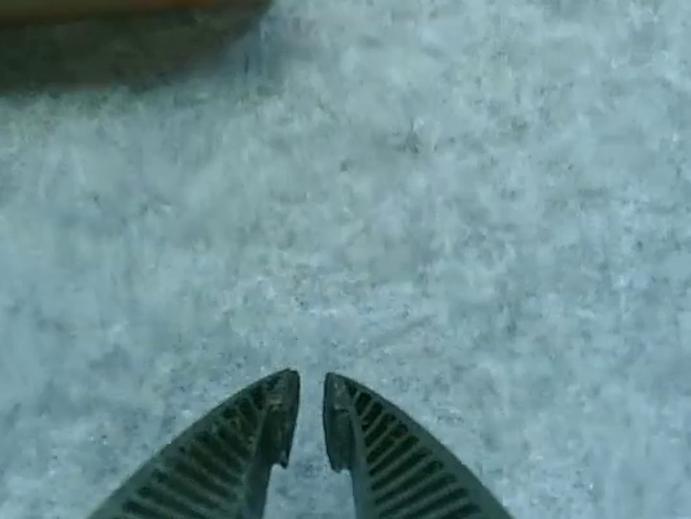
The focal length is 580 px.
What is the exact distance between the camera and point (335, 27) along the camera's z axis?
16.2 cm

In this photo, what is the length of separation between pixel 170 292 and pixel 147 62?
0.207ft

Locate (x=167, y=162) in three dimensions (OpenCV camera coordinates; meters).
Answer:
(-0.045, -0.025, 0.150)

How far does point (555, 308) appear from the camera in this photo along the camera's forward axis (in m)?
0.142

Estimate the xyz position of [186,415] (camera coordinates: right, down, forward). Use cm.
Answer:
(-3.7, 3.6, 13.5)

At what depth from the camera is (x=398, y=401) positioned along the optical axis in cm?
13.7

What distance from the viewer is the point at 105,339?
0.139 m

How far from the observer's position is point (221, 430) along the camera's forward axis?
0.339 ft

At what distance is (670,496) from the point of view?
0.132 meters

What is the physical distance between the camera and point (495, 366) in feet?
0.453

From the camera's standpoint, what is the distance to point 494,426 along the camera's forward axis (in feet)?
0.443

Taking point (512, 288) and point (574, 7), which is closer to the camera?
point (512, 288)

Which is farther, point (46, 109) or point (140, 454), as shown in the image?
point (46, 109)

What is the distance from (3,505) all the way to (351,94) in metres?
0.129

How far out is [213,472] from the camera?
0.094m

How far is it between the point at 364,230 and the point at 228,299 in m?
0.038

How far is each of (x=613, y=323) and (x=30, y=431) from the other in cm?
13.9

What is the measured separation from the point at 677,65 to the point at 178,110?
0.442 feet

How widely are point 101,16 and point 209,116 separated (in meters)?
0.042

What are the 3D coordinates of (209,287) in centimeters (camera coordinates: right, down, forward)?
(-3.3, 0.7, 14.2)
